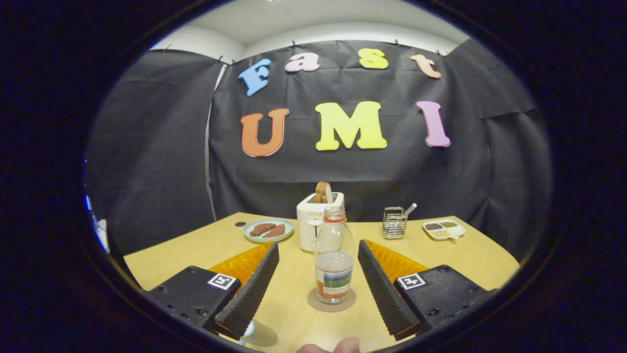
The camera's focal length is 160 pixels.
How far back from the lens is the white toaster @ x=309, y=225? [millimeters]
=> 423 millimeters
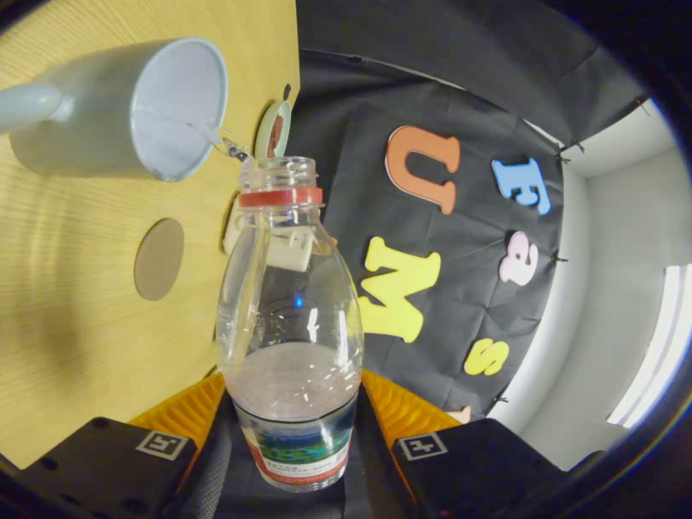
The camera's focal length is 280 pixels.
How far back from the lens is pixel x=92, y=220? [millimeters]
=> 159 millimeters
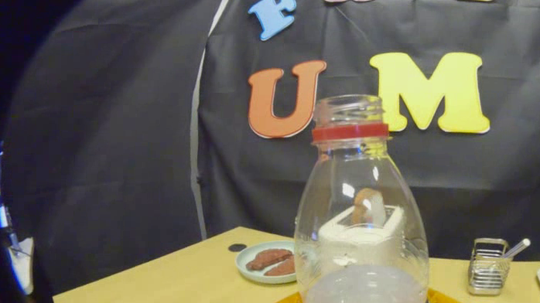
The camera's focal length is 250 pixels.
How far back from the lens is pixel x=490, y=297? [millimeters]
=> 247 millimeters
